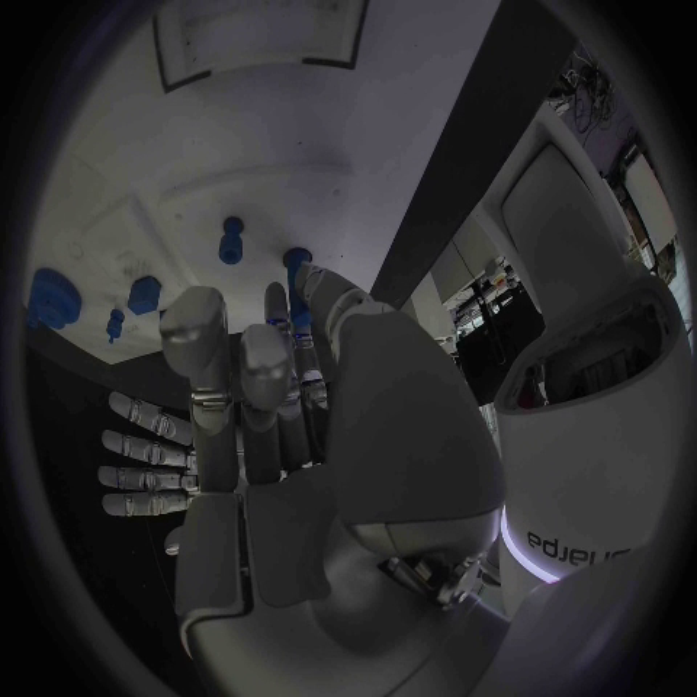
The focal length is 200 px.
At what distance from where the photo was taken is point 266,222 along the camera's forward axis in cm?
10.4

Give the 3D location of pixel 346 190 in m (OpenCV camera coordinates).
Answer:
(0.001, -0.077, 0.105)

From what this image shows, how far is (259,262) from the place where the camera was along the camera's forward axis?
0.131 metres

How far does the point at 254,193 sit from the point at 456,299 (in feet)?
3.816

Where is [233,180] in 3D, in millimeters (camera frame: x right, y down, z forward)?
(-57, -68, 76)

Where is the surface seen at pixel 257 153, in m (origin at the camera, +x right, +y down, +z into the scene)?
(-0.043, -0.077, 0.072)

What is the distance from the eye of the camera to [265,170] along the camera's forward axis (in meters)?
0.079

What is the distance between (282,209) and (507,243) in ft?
1.042

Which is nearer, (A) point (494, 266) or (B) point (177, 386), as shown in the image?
(B) point (177, 386)

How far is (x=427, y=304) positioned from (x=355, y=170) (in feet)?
4.971

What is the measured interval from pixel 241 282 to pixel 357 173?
11.0cm

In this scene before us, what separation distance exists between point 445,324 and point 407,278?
1495 millimetres

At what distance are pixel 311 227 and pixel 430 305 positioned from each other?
5.036 feet

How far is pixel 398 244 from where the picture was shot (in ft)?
0.556

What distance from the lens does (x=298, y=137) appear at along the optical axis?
0.239ft

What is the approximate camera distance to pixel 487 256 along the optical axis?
76.7cm

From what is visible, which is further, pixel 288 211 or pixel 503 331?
pixel 503 331

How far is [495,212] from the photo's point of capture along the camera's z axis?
0.738ft

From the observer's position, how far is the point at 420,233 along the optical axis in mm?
163

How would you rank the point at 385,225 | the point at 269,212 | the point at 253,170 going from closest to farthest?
the point at 253,170, the point at 269,212, the point at 385,225

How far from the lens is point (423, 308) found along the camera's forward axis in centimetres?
141.5

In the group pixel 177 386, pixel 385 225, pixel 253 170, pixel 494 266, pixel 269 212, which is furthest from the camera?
pixel 494 266
